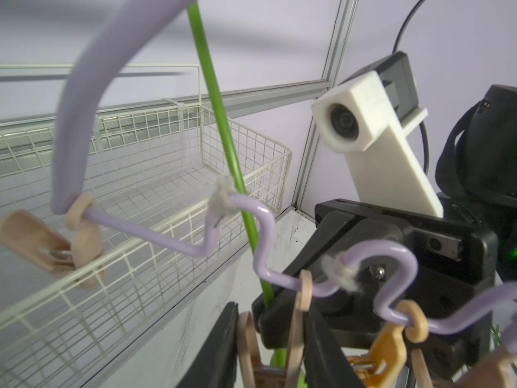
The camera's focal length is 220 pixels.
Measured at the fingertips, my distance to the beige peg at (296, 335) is 1.8 cm.
